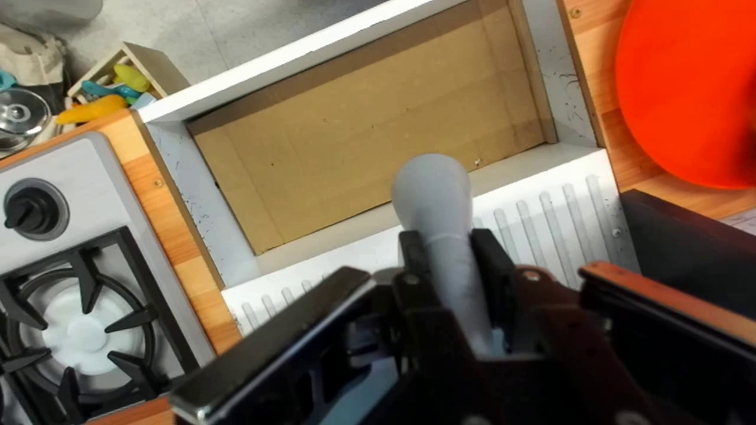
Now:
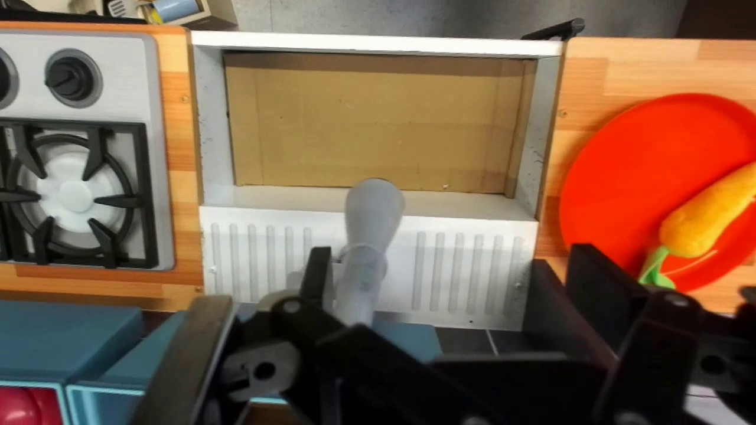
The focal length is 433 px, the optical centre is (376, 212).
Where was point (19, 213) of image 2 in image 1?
[37, 378]
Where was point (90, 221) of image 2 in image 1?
[110, 355]
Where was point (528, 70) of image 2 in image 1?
out of view
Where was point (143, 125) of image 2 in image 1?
[125, 228]
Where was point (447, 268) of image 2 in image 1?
[523, 248]
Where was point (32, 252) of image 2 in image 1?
[66, 414]
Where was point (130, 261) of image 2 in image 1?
[171, 382]
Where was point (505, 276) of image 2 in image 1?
[596, 228]
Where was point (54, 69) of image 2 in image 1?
[11, 208]
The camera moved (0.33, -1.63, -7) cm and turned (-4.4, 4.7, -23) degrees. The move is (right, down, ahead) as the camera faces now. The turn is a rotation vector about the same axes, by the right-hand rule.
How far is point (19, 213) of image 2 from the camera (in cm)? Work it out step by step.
Same point in image 1: (37, 378)
Lens distortion: small
With the camera's turn undone = (37, 378) rotated by (4.4, -4.7, 23) degrees = (-53, 193)
Parallax in x = -53 - 19 = -72 px
Pixels from centre = -53 - 376 = -429 px
Depth = (focal length · move right - pixels from centre · move ahead) / parallax = (433 · 0.33 - (-429) · (-7)) / (-72) = (142.89 - 3003) / (-72) = -2860.11 / (-72) = 39.7 cm
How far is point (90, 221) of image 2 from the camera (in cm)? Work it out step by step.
Same point in image 1: (110, 355)
Lens distortion: small
With the camera's turn undone = (110, 355) rotated by (4.4, -4.7, 23) degrees = (32, 200)
Parallax in x = 32 - 90 = -58 px
Pixels from centre = 32 - 376 = -344 px
Depth = (focal length · move right - pixels from centre · move ahead) / parallax = (433 · 0.33 - (-344) · (-7)) / (-58) = (142.89 - 2408) / (-58) = -2265.11 / (-58) = 39.1 cm
